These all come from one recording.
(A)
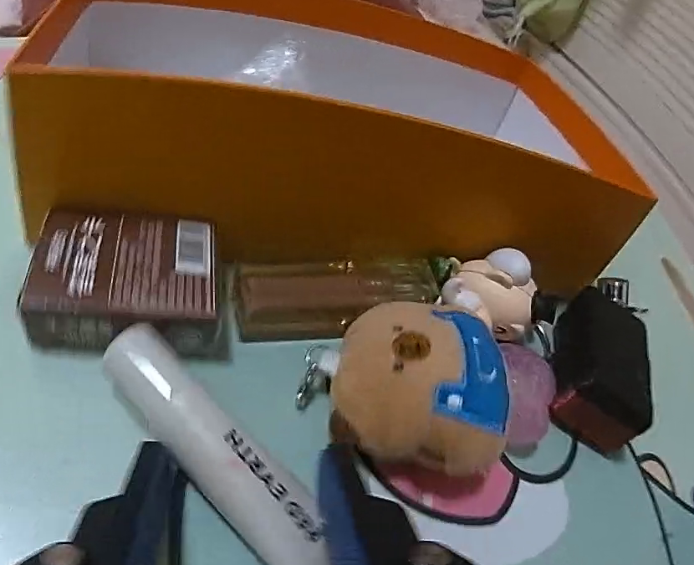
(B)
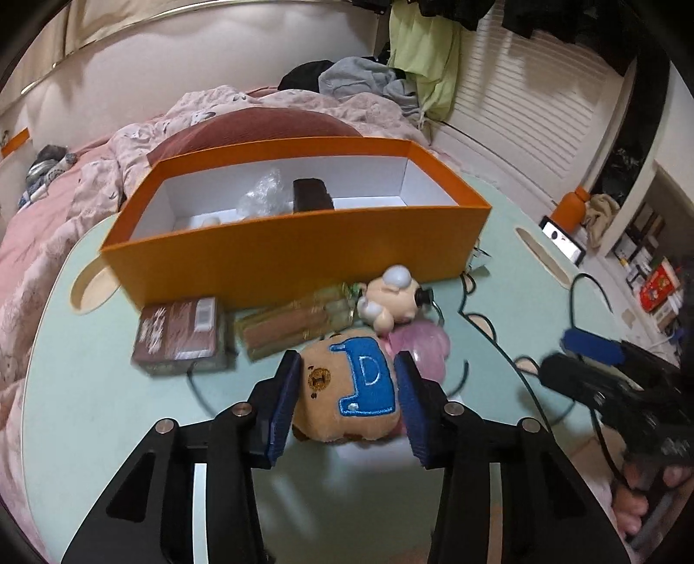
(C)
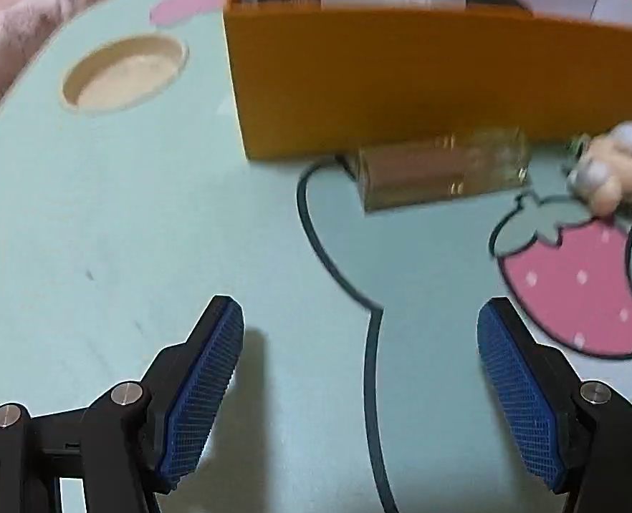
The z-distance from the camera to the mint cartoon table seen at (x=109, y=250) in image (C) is 15.3 centimeters.
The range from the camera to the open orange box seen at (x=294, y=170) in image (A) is 15.2 centimeters.
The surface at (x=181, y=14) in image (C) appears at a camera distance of 24.8 centimeters.
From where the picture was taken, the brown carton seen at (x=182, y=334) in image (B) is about 12.5 centimeters away.
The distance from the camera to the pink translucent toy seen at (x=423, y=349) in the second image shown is 14.1 centimeters.
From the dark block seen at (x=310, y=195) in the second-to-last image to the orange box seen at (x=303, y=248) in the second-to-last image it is 7.0 centimeters.
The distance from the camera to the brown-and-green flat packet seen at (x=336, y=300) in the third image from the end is 16.1 centimeters.
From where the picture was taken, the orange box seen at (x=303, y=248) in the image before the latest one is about 13.4 centimeters away.
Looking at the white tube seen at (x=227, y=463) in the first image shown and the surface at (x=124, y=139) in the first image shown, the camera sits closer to the white tube seen at (x=227, y=463) in the first image shown.
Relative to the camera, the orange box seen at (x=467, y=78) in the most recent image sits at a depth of 14.2 centimeters.
